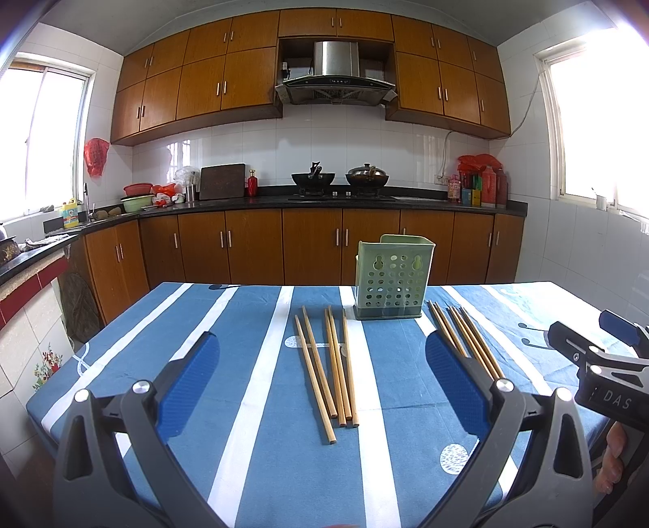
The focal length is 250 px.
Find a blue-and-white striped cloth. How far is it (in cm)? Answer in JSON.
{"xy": [253, 450], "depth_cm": 18.6}
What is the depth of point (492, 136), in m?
1.722
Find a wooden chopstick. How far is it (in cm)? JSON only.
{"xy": [305, 349], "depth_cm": 34.8}
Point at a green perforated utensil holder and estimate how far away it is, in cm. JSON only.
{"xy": [393, 268], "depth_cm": 40.9}
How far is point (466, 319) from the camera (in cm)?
42.0
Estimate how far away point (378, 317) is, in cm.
44.1
